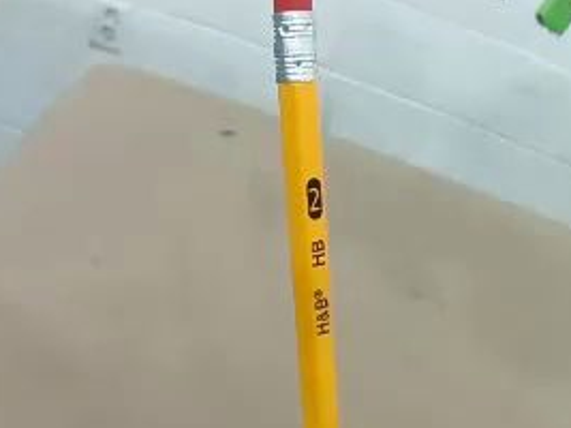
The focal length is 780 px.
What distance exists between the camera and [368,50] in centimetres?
163.7

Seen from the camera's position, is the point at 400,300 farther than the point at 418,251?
No

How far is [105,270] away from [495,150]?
1365 mm

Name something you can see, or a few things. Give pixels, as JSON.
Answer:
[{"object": "pencil", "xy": [304, 225]}]

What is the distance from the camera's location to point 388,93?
65.99 inches

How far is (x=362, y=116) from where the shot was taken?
1712 millimetres

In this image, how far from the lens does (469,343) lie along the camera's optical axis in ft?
1.715

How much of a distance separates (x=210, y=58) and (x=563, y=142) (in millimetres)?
805

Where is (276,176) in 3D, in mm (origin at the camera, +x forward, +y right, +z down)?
(630, -7, -31)

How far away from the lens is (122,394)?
384 mm

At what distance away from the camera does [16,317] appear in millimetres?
405

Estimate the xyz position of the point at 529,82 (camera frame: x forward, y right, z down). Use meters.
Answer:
(1.592, 0.519, -0.287)

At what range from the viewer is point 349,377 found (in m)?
0.452

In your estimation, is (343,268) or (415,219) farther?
(415,219)

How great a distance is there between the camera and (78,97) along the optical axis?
0.635 metres

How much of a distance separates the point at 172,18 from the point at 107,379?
1.396 metres

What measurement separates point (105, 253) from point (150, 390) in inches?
4.56

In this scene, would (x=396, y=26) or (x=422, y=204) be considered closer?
(x=422, y=204)
